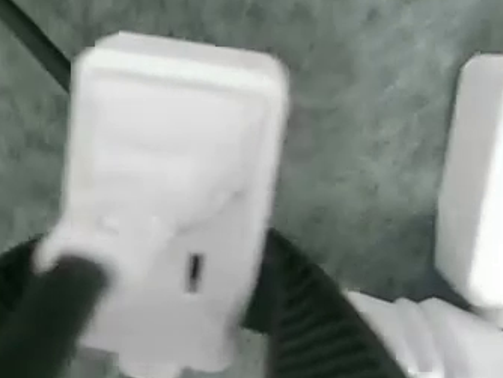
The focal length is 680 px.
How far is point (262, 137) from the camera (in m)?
0.108
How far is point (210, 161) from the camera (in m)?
0.109
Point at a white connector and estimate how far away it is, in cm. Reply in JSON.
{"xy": [178, 121], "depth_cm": 10.8}
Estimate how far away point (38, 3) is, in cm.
13.8
